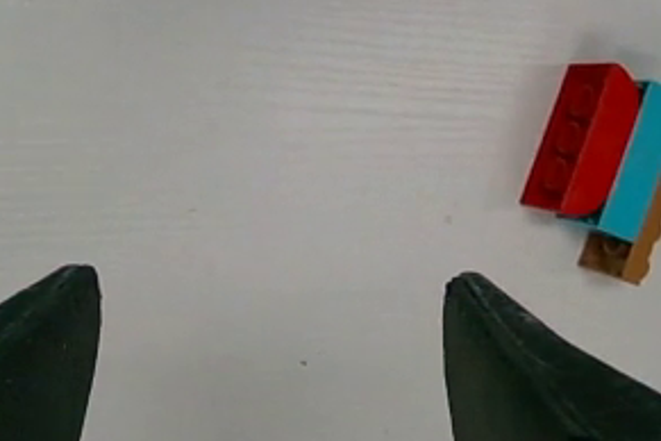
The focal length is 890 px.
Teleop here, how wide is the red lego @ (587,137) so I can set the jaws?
3.2cm.
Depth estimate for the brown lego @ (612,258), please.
37.4cm.
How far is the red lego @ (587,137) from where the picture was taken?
34.7cm.
